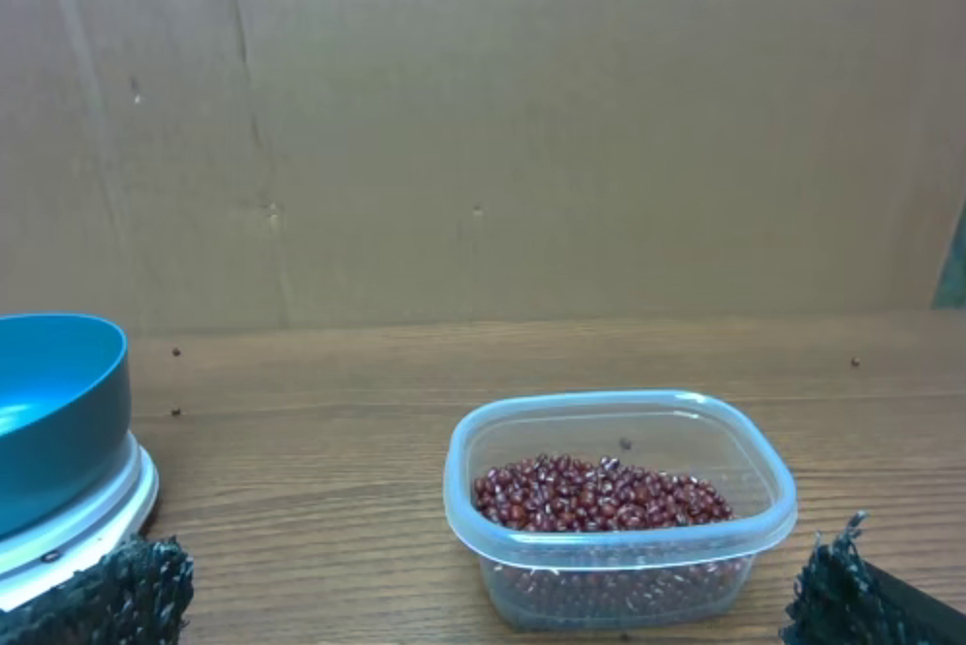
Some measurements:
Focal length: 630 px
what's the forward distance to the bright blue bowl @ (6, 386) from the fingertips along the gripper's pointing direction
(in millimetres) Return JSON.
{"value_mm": 273}

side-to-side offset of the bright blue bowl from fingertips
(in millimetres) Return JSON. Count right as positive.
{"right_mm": -313}

